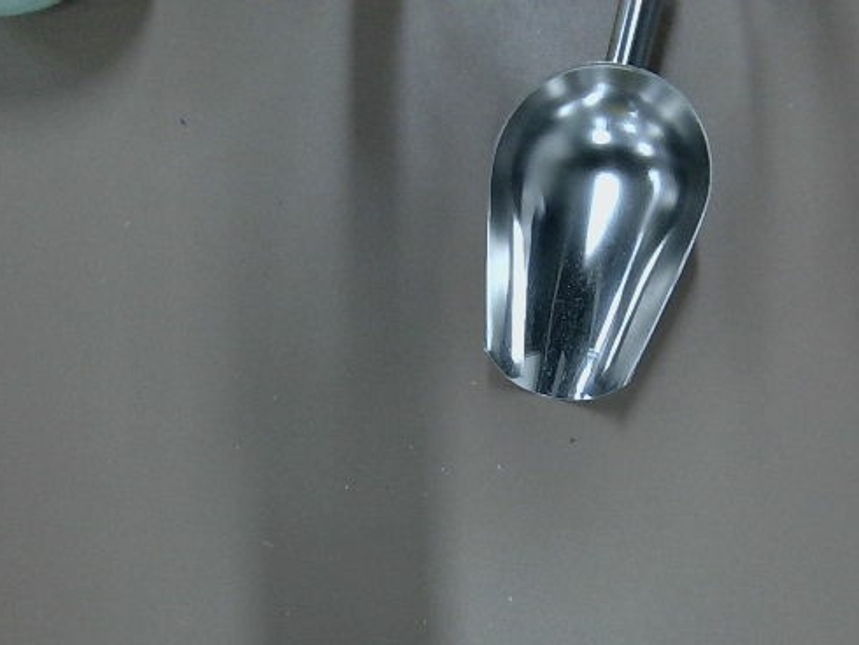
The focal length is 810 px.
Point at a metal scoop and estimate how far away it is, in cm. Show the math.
Position in the image: (600, 158)
Edge pixels: (588, 399), (607, 56)
Apparent size = √((607 - 588)² + (399 - 56)²) = 344 px
Real size ≈ 15.1 cm
Distance = focal length × real size / apparent size = 810 × 15.1 / 344 = 35.6 cm
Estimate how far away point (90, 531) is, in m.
0.400
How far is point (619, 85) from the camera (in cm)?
35.5
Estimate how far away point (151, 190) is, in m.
0.406
